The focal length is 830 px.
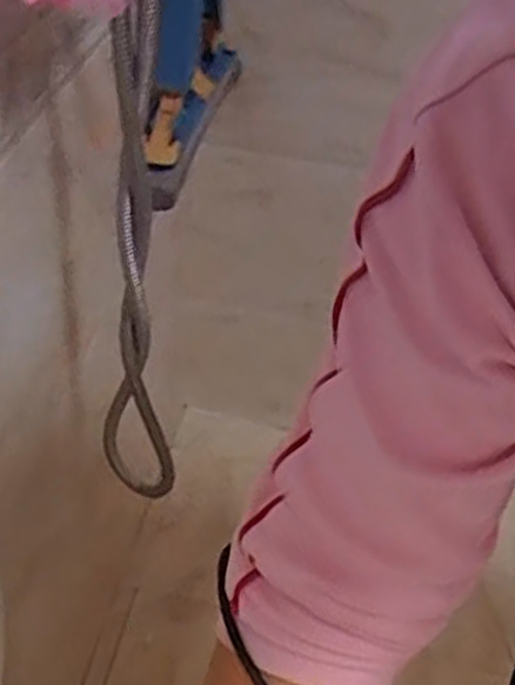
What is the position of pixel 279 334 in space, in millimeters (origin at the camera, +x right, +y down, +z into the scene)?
(39, -15, 1524)

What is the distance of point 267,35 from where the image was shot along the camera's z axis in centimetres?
109.7

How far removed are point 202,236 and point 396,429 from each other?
38.62 inches

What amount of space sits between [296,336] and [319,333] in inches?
1.73

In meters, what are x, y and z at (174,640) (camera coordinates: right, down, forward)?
(-0.125, 0.450, 1.254)

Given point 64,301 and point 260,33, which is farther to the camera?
point 260,33

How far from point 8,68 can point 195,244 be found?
0.726m

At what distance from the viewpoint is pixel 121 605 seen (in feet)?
4.037

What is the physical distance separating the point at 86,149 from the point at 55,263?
0.340ft

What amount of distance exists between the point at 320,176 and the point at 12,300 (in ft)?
2.681

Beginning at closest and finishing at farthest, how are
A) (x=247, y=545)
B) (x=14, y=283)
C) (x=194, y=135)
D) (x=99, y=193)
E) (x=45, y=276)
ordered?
(x=247, y=545)
(x=14, y=283)
(x=45, y=276)
(x=99, y=193)
(x=194, y=135)

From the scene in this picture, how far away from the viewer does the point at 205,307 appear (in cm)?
138.6

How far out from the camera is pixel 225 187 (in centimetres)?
123.1

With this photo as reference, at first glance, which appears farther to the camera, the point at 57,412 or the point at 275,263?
the point at 275,263

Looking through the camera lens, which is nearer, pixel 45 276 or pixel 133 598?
pixel 45 276

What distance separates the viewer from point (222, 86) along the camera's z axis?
1.027m

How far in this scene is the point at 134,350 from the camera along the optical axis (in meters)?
0.721

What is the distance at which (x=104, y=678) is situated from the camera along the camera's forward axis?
1176mm

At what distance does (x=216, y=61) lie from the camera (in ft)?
3.228

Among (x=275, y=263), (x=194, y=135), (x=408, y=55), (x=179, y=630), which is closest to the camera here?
(x=194, y=135)

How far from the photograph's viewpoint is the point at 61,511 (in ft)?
3.031

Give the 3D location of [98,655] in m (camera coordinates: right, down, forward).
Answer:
(-0.225, 0.441, 1.170)

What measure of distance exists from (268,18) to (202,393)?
673 mm
